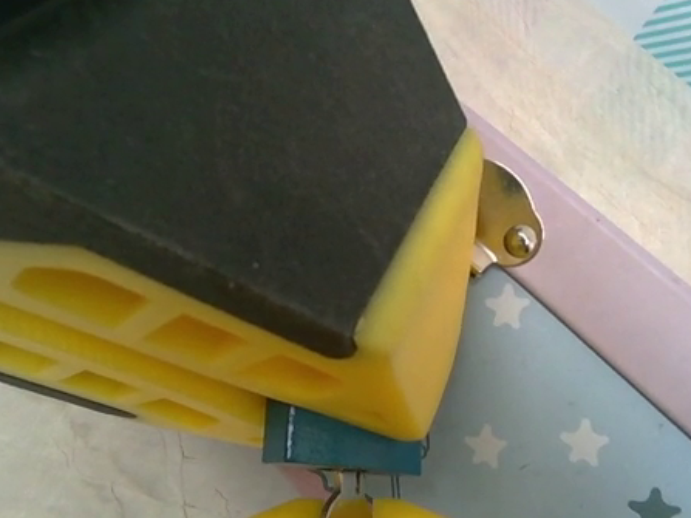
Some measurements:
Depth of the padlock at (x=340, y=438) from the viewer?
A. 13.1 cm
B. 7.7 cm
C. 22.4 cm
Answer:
B. 7.7 cm
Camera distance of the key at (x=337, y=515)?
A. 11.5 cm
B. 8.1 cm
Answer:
B. 8.1 cm
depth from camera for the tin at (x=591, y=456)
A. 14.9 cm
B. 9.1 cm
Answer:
B. 9.1 cm
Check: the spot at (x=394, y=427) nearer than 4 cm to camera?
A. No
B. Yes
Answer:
A. No
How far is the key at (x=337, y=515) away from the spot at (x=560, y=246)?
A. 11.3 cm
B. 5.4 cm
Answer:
B. 5.4 cm
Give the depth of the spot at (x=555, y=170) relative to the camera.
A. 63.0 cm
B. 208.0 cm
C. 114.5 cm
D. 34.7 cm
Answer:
D. 34.7 cm
